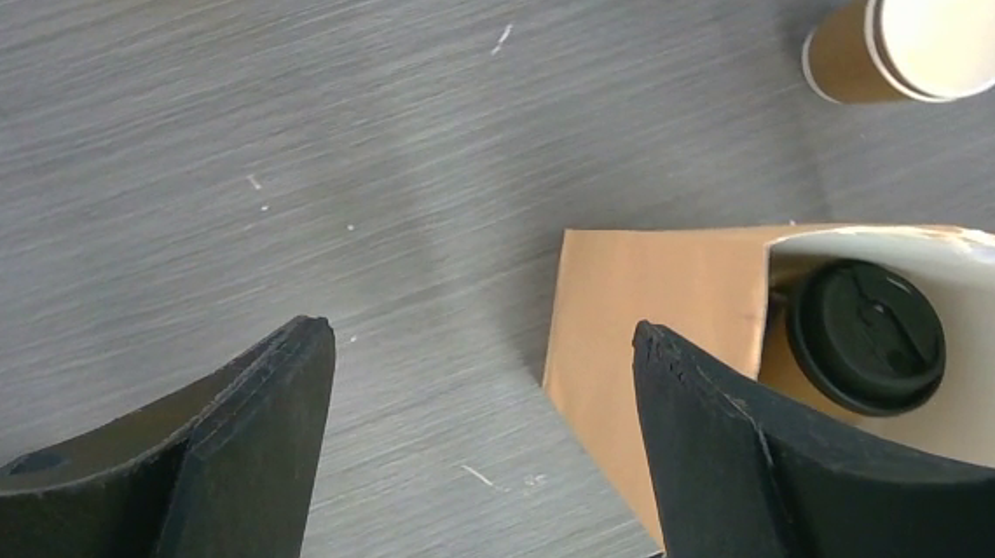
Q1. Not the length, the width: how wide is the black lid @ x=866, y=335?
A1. 85 mm

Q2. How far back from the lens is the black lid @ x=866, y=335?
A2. 359 mm

